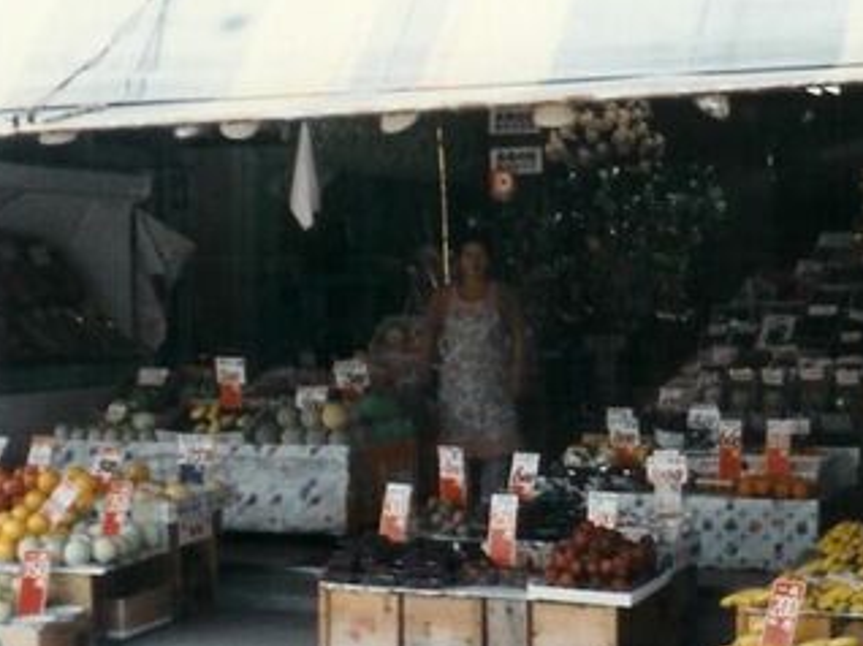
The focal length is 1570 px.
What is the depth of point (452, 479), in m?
7.980
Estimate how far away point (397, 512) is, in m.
7.410
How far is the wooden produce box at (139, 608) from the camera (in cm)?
775.0
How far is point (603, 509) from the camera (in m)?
7.168
